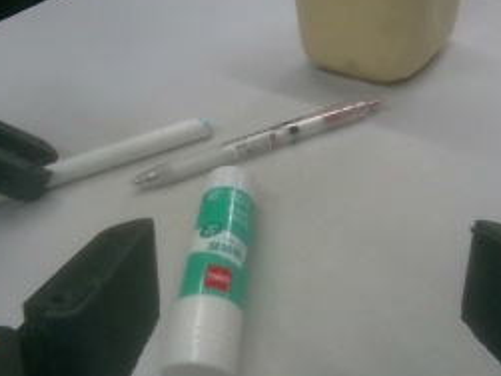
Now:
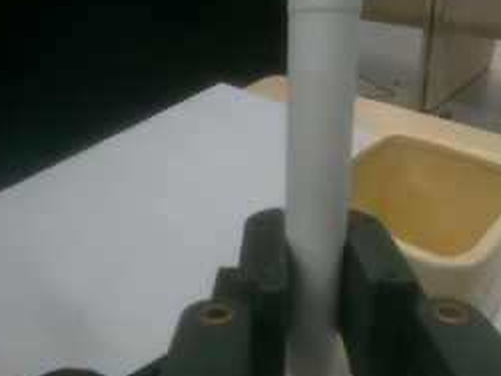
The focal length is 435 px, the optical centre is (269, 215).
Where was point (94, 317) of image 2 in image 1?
[100, 82]
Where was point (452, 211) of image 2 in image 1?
out of view
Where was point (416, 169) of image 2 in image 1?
out of view
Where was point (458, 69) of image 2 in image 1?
out of view
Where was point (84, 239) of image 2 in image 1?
[80, 41]
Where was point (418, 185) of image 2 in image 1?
out of view
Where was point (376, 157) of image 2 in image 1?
out of view
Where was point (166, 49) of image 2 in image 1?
out of view
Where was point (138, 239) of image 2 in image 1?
[131, 34]
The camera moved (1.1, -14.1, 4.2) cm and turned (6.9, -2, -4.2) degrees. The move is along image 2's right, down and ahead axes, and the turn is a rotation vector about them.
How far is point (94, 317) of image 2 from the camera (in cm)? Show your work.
Match in image 1: (100, 82)
Lens distortion: small
Corrected for the turn = (100, 82) rotated by (-6.9, 2, 4.2) degrees = (130, 128)
Shift in y = 128 − 317 = -189 px
Pixels from centre = 128 − 215 = -87 px
Depth = (focal length × move down − pixels from centre × move ahead) / shift = (435 × (-14.1) − (-87) × 4.2) / (-189) = (-6133.5 − (-365.4)) / (-189) = -5768.1 / (-189) = 30.5 cm
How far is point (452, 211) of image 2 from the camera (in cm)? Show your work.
Match in image 1: out of view, so can't triangulate
Estimated depth ≈ 23.0 cm
